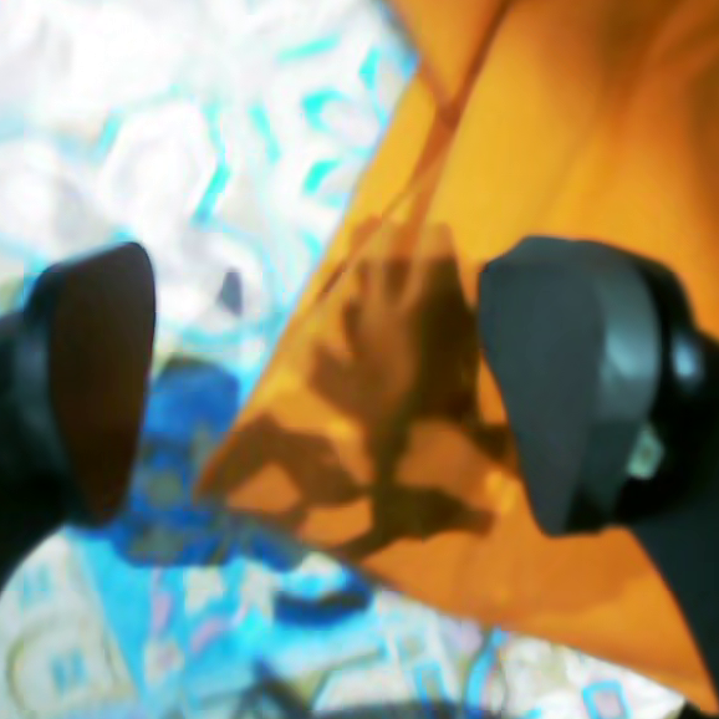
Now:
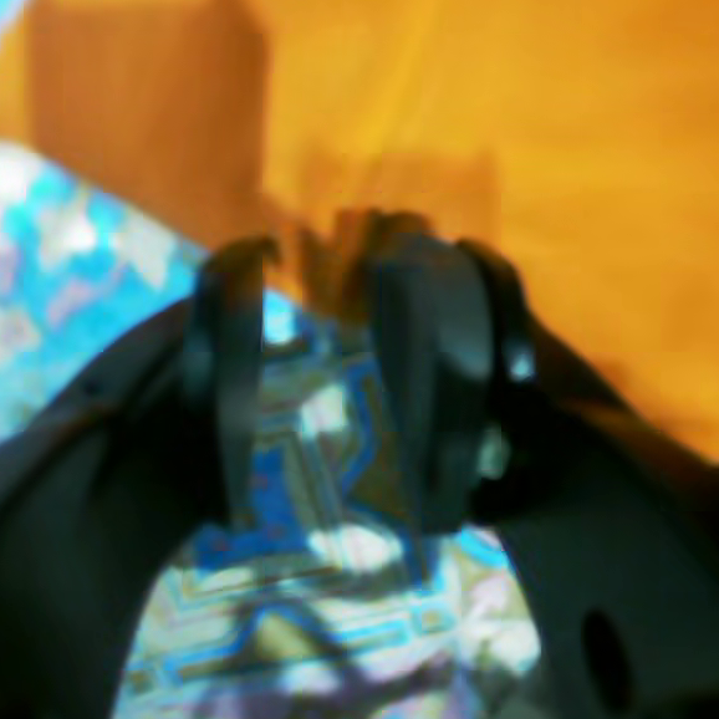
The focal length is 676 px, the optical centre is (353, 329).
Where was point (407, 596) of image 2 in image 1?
out of view
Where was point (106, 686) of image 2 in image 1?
on the gripper
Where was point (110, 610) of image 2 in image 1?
on the gripper
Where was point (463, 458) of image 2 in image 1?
on the gripper
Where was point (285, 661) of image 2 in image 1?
out of view
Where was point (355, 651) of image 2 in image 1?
out of view
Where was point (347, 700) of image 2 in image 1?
out of view
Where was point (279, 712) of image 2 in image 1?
out of view
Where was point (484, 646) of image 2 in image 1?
out of view
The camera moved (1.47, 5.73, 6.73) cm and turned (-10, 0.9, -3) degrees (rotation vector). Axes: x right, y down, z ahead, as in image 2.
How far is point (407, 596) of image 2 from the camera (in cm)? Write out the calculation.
In image 1: out of view, so can't triangulate
Depth by eye ≈ 16.9 cm
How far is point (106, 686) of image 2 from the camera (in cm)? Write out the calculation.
In image 1: it moves with the camera, so can't triangulate
Depth by eye ≈ 8.0 cm
